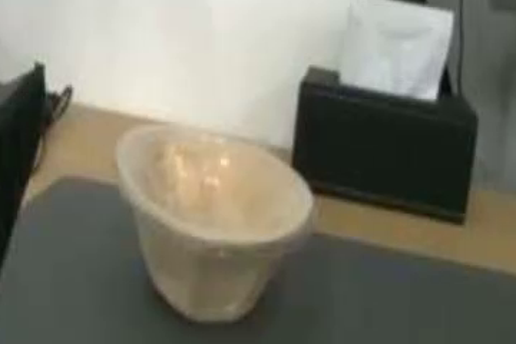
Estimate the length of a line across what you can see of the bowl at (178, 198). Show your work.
True size ≈ 14.6 cm
Edge pixels: (114, 151), (276, 270)
Size in pixels = √((276 - 114)² + (270 - 151)²) = 201 px
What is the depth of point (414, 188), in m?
0.76
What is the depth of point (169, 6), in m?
0.95
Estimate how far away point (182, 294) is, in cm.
47.8
